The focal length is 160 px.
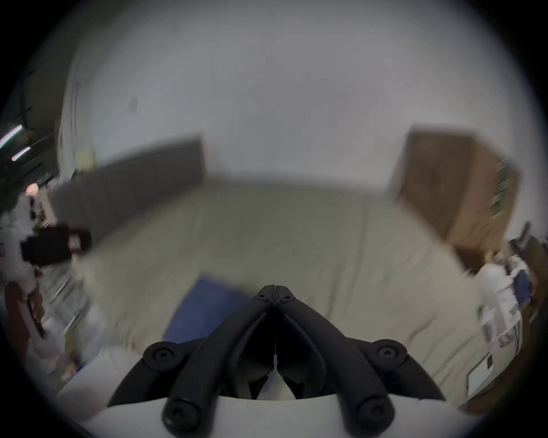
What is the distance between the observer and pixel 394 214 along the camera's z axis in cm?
61.3

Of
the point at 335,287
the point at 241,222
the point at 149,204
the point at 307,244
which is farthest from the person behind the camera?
the point at 149,204

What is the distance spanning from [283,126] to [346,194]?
0.602 meters

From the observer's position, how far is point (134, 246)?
0.462m

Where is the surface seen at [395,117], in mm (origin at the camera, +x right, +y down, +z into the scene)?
(759, -633, 691)

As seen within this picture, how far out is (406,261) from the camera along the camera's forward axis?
36.9cm

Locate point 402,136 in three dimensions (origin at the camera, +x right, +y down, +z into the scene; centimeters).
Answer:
(81.7, -52.7, 73.2)

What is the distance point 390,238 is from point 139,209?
118.4cm

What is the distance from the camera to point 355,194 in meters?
0.817

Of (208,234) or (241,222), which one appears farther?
(241,222)

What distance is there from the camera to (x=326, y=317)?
10.70 inches

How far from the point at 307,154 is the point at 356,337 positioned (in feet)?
3.367

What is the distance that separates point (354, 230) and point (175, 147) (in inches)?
43.87

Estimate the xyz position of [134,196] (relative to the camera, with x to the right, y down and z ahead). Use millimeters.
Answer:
(-748, -124, 660)

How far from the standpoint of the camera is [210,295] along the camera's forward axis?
0.323 m

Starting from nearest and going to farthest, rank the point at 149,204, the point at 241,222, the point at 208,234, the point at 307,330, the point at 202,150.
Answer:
the point at 307,330 < the point at 208,234 < the point at 241,222 < the point at 149,204 < the point at 202,150

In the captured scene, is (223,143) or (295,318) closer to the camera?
(295,318)

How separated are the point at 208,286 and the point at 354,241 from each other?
43.3cm

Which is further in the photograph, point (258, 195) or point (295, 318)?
point (258, 195)

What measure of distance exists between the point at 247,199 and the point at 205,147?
74.6 cm

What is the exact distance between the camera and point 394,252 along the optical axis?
0.409 meters

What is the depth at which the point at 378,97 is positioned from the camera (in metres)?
0.671

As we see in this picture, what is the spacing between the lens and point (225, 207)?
27.55 inches
